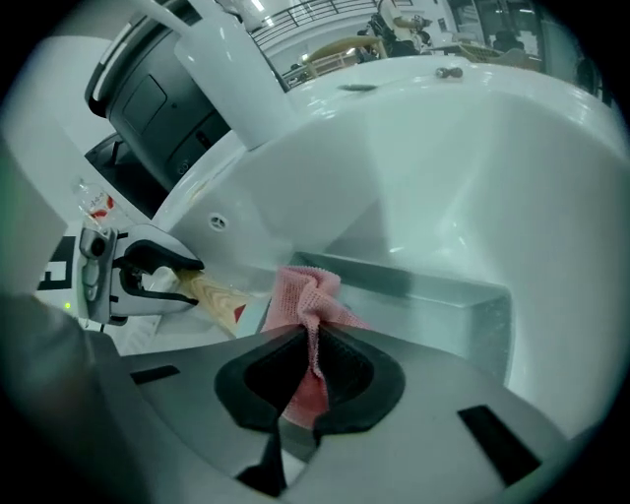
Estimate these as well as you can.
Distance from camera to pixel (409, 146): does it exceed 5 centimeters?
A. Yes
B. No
A

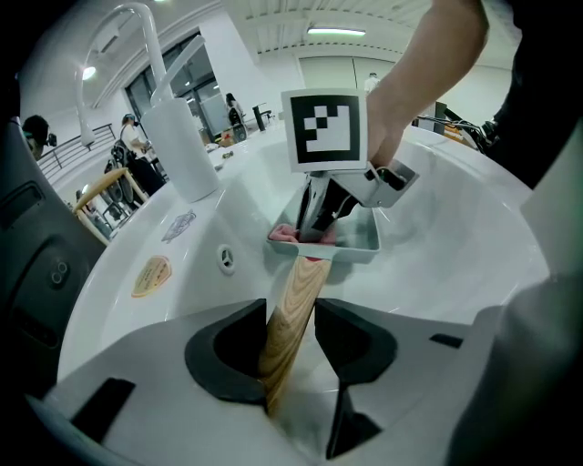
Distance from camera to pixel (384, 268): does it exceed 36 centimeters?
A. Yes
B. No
B

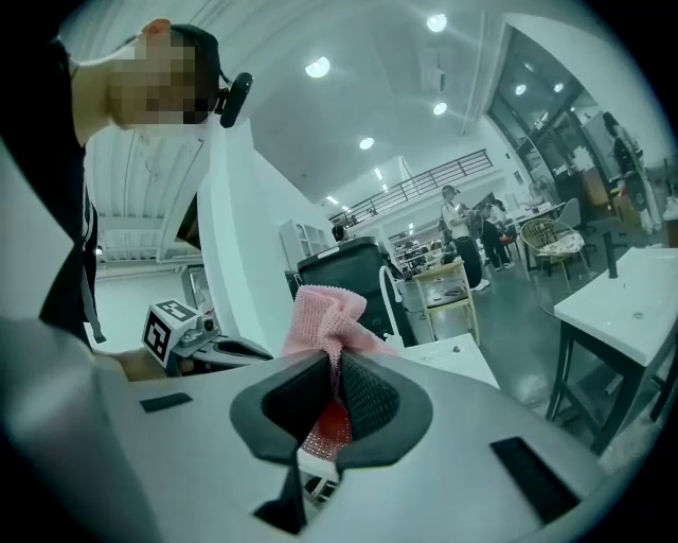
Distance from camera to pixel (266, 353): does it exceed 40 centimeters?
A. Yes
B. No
B

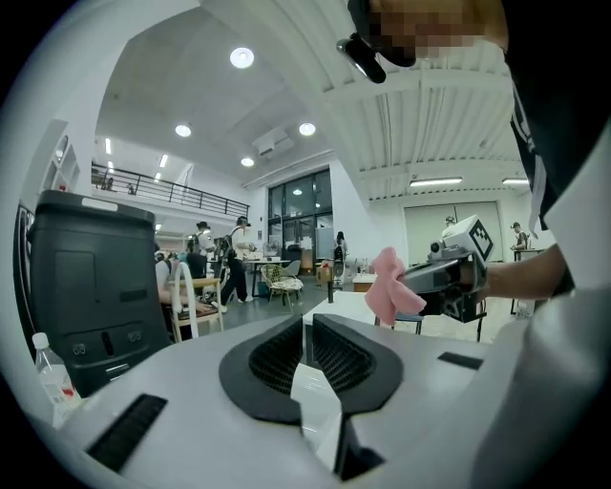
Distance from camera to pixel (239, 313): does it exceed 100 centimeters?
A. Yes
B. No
A

